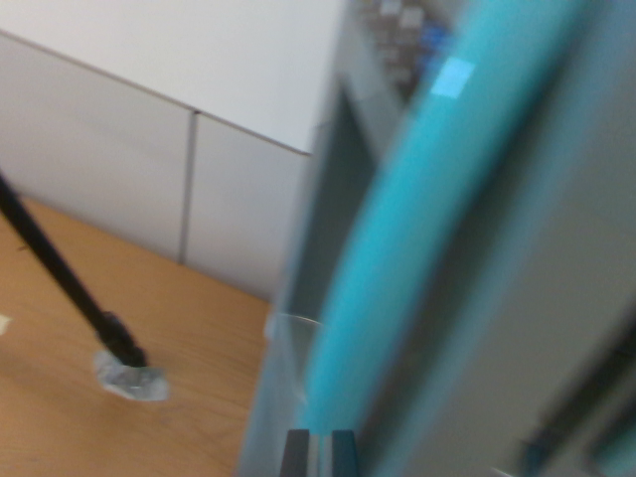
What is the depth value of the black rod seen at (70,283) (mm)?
444 mm.

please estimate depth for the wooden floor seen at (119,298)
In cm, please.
62.7 cm.

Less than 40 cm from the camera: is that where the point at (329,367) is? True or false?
True.

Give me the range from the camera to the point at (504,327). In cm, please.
15.4 cm.

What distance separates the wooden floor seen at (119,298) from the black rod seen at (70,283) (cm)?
18.7 cm.

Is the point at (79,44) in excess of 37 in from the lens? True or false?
False.

